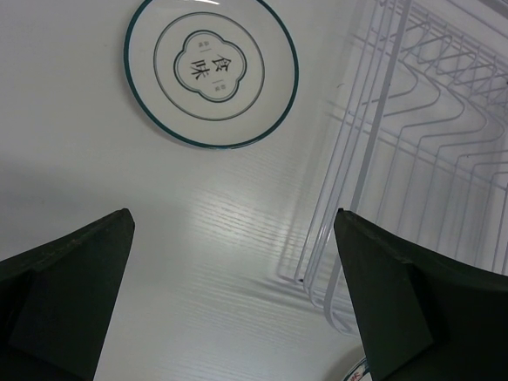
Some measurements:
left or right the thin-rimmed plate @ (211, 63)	left
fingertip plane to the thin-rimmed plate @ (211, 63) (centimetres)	23.8
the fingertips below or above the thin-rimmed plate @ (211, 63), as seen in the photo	below
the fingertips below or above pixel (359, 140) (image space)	below
